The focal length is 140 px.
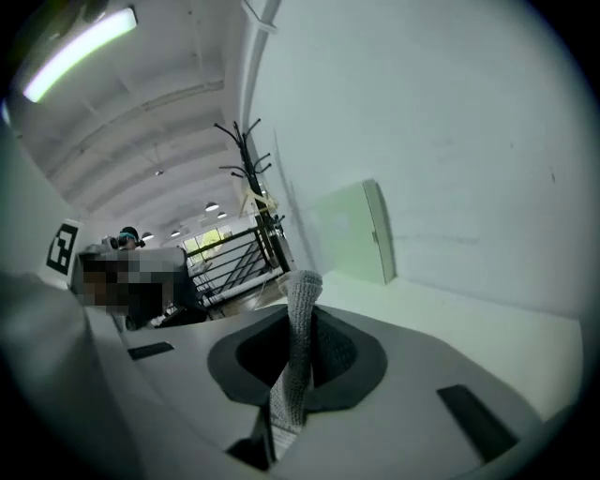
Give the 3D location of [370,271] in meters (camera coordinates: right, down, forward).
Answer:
(0.227, 0.109, 0.426)

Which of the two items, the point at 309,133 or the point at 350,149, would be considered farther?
the point at 309,133

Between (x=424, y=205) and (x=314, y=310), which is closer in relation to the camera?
(x=314, y=310)

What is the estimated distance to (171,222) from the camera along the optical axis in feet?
13.094

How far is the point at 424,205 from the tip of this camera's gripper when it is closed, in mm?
370

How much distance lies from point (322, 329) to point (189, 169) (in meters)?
5.209

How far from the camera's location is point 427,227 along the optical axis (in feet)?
0.929

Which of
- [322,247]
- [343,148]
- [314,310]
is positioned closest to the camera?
[314,310]

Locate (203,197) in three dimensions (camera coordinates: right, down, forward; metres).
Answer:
(-3.387, -1.415, 4.365)

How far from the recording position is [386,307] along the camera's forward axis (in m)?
0.314

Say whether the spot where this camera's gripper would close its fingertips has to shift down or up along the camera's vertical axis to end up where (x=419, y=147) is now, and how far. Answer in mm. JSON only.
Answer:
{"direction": "up", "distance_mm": 254}

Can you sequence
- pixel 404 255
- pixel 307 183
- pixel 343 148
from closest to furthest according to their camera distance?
pixel 404 255 < pixel 343 148 < pixel 307 183

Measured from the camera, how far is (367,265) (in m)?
0.428

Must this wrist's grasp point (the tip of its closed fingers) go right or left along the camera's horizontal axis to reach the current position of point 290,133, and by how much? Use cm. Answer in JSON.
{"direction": "left", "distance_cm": 4.8}

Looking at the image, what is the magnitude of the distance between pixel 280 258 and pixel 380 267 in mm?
640

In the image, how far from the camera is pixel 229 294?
7.960 feet

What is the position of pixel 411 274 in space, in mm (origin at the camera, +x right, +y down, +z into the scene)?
(331, 110, 357)

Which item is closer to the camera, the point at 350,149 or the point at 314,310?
the point at 314,310

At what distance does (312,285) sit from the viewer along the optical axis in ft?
0.314

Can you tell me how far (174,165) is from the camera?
307.0cm

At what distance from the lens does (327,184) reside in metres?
0.574

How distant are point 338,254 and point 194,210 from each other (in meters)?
5.462

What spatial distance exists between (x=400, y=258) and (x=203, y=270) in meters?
2.342

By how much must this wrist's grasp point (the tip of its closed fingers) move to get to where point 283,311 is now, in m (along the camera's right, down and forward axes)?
(-0.004, -0.002, -0.016)

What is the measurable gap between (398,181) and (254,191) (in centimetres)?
74.8

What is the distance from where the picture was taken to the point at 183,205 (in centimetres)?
409.8

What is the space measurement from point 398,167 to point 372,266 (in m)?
0.294
